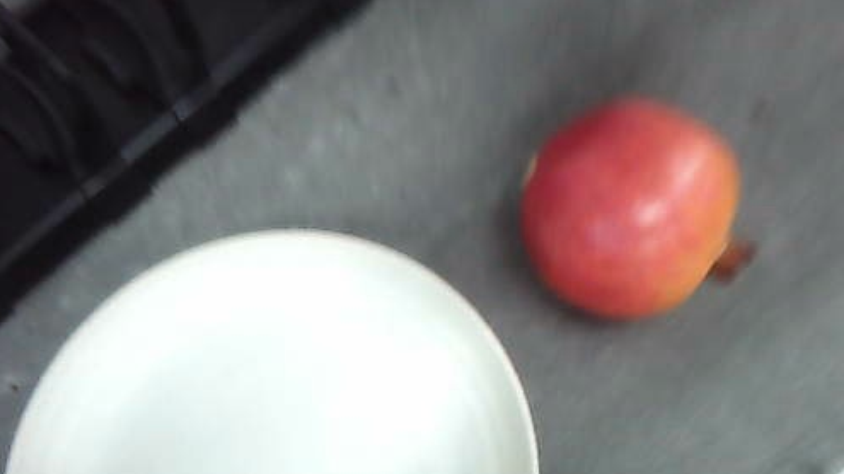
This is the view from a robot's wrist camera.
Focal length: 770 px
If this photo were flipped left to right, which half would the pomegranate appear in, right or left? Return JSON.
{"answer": "left"}
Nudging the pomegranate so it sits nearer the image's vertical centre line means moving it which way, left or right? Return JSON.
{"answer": "left"}
